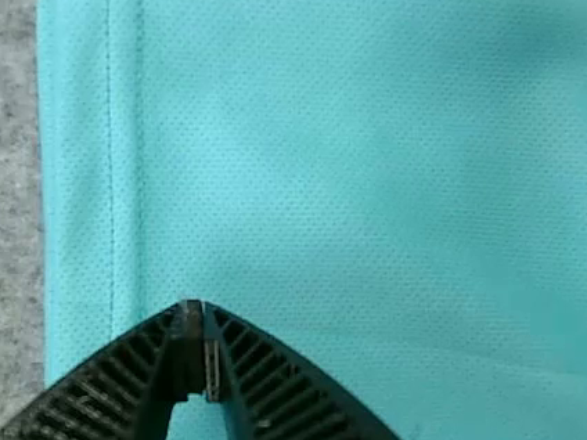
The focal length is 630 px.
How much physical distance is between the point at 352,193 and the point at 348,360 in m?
0.039

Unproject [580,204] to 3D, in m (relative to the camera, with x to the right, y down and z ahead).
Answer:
(0.068, -0.004, 0.158)

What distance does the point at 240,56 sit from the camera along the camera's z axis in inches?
5.82

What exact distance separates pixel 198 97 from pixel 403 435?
91mm

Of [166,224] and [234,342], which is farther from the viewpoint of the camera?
[166,224]

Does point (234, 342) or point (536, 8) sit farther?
point (536, 8)

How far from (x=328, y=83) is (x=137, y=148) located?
4.8 centimetres

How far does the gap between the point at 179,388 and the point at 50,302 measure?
0.146 ft

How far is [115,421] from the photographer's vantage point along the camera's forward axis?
90mm

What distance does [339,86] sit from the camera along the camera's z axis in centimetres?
15.1

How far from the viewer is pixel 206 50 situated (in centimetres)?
14.7

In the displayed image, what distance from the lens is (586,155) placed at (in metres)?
0.160

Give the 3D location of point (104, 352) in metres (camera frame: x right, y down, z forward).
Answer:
(-0.032, 0.023, 0.106)

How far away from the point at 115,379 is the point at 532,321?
10.0 centimetres

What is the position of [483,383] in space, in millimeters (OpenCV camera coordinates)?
(44, 38, 152)

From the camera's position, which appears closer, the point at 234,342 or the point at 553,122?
the point at 234,342

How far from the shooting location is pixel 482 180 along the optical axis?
0.155 metres

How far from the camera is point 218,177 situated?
14.5 centimetres

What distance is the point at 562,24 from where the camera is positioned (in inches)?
6.39

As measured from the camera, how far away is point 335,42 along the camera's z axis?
15.2 cm

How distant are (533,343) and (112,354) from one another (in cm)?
10.0
